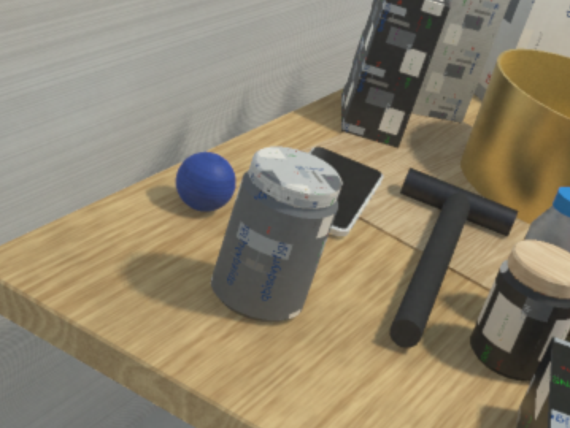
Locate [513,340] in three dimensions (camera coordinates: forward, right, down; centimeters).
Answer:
(98.4, 17.4, 9.6)

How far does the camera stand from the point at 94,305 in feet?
3.06

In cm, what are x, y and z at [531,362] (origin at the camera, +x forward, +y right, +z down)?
(99.1, 18.9, 11.4)

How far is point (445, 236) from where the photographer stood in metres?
1.13

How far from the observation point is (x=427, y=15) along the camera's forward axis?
1.27 m

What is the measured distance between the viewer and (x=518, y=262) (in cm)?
97.4

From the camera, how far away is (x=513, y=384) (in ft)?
3.28

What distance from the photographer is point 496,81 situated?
1.28 m

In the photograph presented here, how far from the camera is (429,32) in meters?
1.28

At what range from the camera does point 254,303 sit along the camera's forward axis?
961 mm

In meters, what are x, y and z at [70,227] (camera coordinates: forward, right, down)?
(1.016, -0.162, 0.011)

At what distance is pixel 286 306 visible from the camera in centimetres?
96.8
